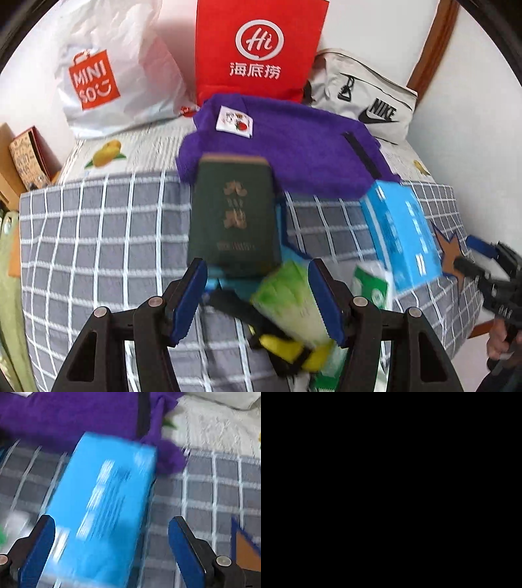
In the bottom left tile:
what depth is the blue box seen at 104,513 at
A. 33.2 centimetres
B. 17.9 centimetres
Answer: B. 17.9 centimetres
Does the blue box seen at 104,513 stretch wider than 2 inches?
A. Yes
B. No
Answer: A. Yes
